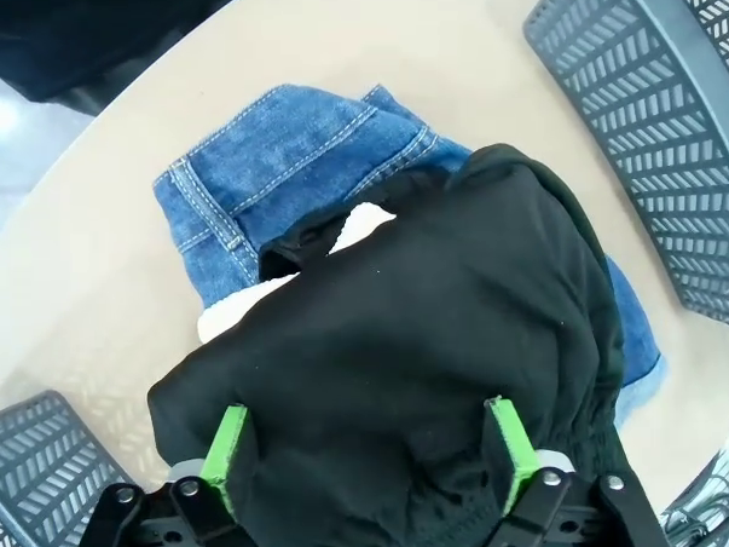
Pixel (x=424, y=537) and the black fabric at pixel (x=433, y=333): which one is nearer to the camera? black fabric at pixel (x=433, y=333)
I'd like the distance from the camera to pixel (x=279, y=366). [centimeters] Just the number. 12.7
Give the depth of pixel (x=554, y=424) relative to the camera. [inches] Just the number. 6.1
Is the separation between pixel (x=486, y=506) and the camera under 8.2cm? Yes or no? No.
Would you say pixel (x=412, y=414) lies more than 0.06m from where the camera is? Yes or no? Yes.
